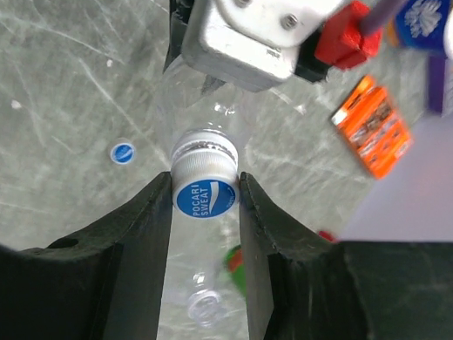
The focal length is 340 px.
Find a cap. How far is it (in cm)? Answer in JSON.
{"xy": [206, 190], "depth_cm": 14.1}
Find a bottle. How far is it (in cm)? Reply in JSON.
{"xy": [206, 114], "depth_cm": 16.0}
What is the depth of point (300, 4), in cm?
12.8
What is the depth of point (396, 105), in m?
0.639
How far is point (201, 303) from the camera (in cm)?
31.5
